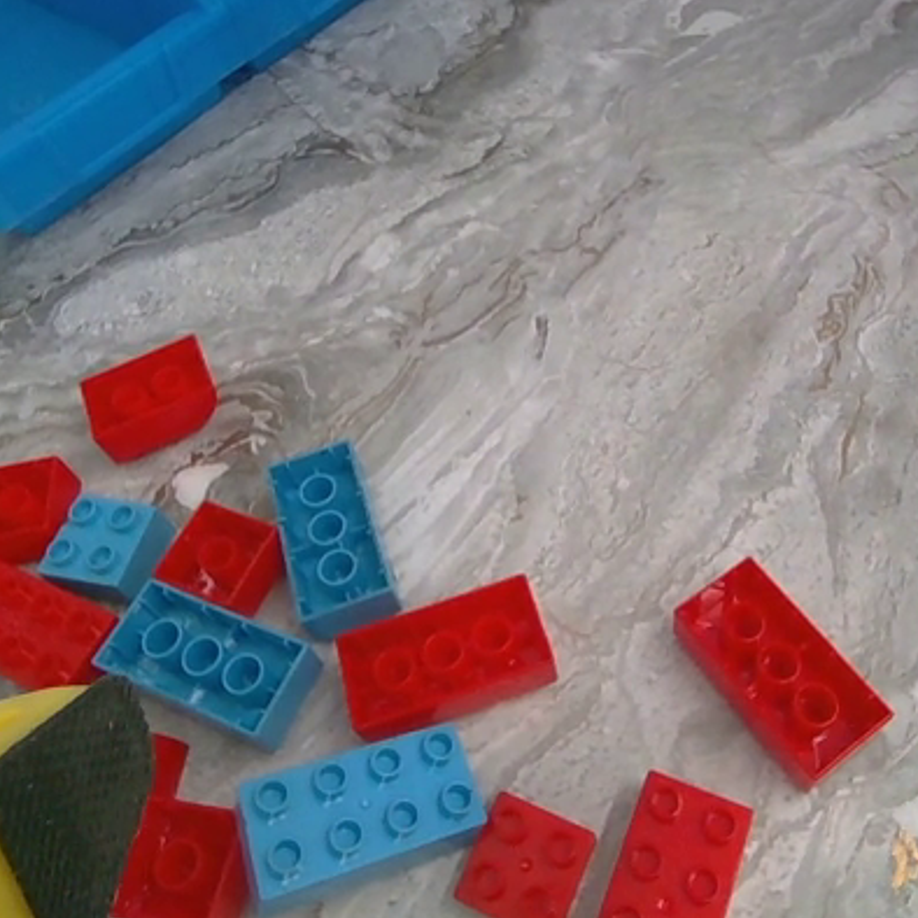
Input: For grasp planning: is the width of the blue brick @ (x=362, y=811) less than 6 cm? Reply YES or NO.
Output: YES
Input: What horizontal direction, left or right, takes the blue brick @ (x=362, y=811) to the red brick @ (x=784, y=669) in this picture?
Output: right
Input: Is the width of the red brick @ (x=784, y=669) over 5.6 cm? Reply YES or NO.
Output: NO
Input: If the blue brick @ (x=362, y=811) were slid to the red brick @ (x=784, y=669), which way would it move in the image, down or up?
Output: up
